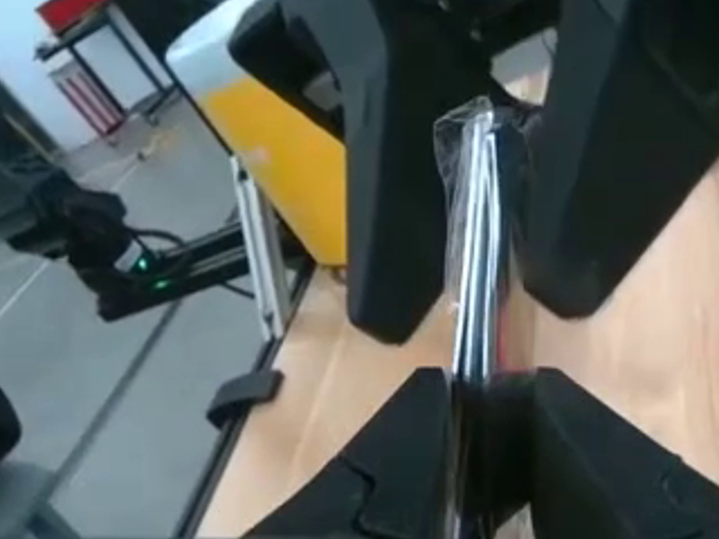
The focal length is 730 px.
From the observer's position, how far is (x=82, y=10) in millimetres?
4301

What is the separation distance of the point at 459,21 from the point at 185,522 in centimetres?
38.0

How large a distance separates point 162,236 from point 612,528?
732mm

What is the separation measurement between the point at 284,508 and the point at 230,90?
1.282ft

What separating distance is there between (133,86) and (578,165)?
15.430 feet

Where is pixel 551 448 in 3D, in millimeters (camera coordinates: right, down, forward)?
(23, 21, 86)

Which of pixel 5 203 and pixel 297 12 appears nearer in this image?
pixel 297 12

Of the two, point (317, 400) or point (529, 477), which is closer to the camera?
point (529, 477)

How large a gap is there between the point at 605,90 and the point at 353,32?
67mm

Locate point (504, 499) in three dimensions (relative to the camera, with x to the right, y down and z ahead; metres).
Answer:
(0.019, 0.031, 0.096)

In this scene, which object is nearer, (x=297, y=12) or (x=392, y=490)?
(x=392, y=490)

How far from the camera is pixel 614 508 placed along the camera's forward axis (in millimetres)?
67

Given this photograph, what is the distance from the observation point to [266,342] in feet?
1.84

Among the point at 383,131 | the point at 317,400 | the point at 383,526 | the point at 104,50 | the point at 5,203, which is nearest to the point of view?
the point at 383,526

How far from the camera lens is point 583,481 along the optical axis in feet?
0.24

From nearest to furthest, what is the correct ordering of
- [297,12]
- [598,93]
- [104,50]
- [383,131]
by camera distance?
[598,93]
[383,131]
[297,12]
[104,50]

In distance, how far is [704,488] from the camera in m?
0.07

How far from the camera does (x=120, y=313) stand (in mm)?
744

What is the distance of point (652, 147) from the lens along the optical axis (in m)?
0.10

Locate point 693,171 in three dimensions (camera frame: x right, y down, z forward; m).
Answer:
(0.048, -0.014, 0.100)

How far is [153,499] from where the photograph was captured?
534mm

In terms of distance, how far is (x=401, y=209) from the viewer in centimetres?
13.0

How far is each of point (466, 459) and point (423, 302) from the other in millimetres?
39
